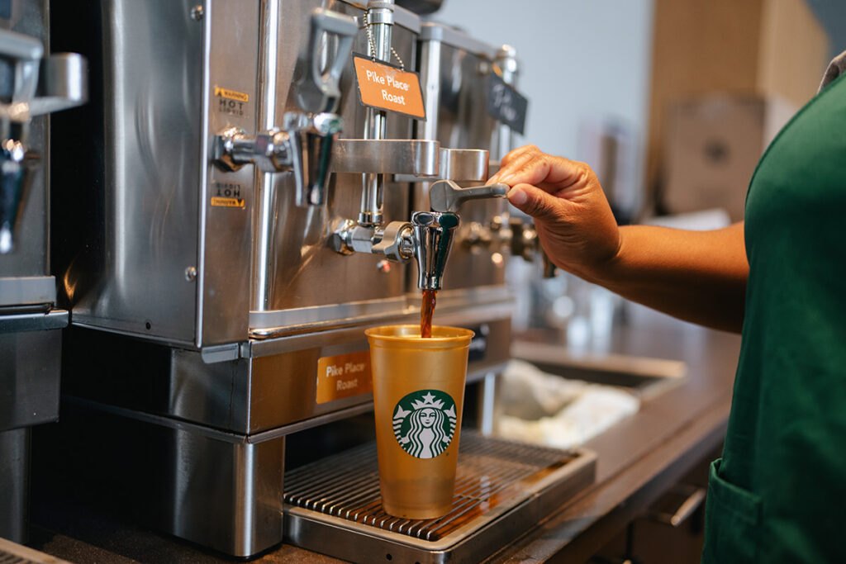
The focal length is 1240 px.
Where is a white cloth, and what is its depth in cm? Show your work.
Position in the image: (558, 408)
Opposite edges: (503, 404), (635, 413)
Size in the image = sqrt((635 - 503)^2 + (413 - 404)^2) = 132 px
Physical size: about 16.6 cm
Depth = focal length * physical size / size in the image = 1240 * 16.6 / 132 = 155.9 cm
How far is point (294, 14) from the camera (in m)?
0.952
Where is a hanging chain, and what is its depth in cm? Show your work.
Position in the image: (374, 44)
Opposite edges: (363, 16), (402, 71)
Size in the image = sqrt((402 - 363)^2 + (71 - 16)^2) = 67 px
Physical size: about 5.5 cm
Depth = focal length * physical size / size in the image = 1240 * 5.5 / 67 = 101.8 cm
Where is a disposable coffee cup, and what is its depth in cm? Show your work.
Position in the image: (417, 416)
Opposite edges: (417, 518), (419, 326)
Size in the image = sqrt((419 - 417)^2 + (518 - 326)^2) = 192 px
Physical size: about 14.6 cm
Depth = focal length * physical size / size in the image = 1240 * 14.6 / 192 = 94.3 cm
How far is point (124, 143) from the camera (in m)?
0.943
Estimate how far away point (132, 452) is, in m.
1.008
